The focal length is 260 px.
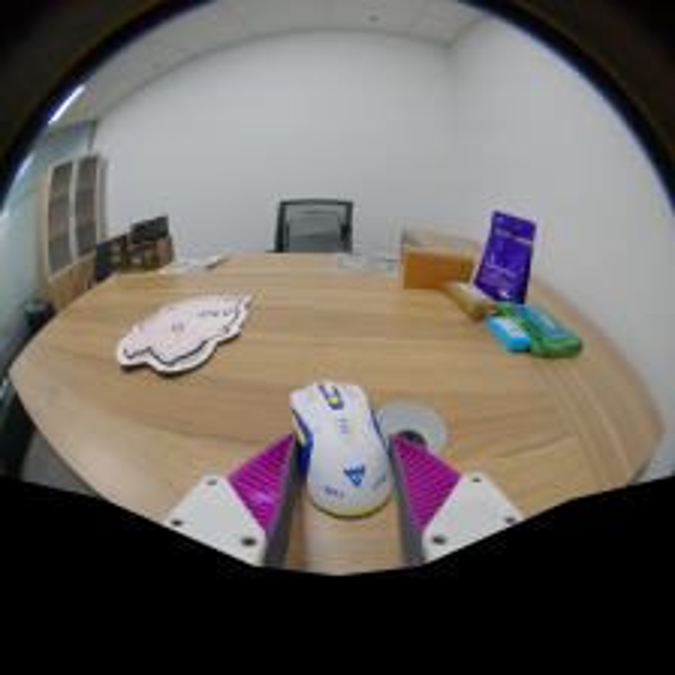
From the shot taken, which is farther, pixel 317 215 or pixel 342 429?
pixel 317 215

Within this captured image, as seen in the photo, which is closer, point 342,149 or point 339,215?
point 339,215

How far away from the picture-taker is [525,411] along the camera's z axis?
220 millimetres

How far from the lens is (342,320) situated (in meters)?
0.39

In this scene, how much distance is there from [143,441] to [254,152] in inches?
73.90

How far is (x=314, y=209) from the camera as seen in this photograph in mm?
1351

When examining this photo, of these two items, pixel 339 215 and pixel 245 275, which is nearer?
pixel 245 275

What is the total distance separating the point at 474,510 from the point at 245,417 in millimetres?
202

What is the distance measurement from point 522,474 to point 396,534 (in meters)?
0.12

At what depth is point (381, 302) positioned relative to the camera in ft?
1.47

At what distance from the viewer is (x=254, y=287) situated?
1.648 feet

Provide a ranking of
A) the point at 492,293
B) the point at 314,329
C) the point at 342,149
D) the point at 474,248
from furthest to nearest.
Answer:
the point at 342,149 > the point at 474,248 > the point at 492,293 > the point at 314,329

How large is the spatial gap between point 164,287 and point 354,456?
599 millimetres

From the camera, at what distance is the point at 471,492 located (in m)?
0.08

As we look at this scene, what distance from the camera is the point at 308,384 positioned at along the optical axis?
26.4 centimetres

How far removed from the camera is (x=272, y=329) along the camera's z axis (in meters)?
0.36

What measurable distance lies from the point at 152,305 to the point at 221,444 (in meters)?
0.40

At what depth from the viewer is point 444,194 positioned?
4.798 ft

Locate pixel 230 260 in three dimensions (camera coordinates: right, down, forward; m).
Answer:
(-0.317, -0.224, 0.711)

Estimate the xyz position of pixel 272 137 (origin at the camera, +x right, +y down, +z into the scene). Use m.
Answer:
(-0.439, -1.343, 1.350)

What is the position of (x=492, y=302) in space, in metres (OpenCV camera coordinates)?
(0.266, -0.058, 0.396)

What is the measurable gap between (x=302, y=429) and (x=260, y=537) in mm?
100

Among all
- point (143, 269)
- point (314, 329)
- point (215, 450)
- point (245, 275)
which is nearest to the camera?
point (215, 450)
